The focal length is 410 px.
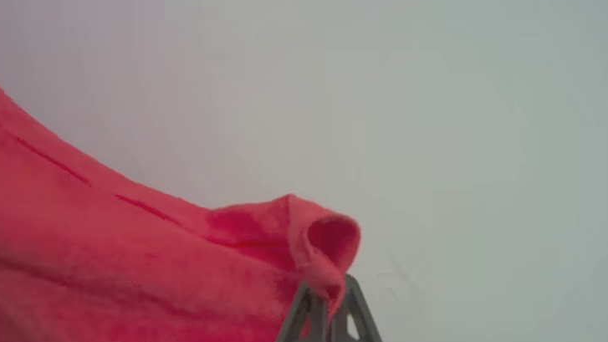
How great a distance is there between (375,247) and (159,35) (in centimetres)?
14.0

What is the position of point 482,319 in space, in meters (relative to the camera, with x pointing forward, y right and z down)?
(0.183, 0.083, 0.069)

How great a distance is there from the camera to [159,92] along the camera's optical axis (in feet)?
0.721

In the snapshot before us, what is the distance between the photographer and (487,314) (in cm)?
18.1

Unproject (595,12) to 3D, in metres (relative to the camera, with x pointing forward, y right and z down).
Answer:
(0.287, 0.203, -0.111)

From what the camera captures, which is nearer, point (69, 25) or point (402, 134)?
point (402, 134)

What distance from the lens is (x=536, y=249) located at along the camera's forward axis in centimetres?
16.8

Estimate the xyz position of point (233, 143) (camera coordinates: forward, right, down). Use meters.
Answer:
(0.205, -0.033, -0.013)

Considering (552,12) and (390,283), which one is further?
(552,12)

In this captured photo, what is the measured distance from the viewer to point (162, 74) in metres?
0.211

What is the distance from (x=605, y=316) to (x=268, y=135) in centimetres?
16.5

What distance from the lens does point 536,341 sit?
0.575 feet

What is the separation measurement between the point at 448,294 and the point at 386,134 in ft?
0.265

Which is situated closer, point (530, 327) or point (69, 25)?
point (530, 327)

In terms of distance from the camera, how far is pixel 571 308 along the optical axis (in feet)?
0.545

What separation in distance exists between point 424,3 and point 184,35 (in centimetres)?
16.9

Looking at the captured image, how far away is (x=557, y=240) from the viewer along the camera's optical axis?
0.170 meters

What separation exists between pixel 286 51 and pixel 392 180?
2.77 inches

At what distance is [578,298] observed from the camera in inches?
6.48

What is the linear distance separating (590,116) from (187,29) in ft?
0.822

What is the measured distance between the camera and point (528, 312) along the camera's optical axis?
173mm
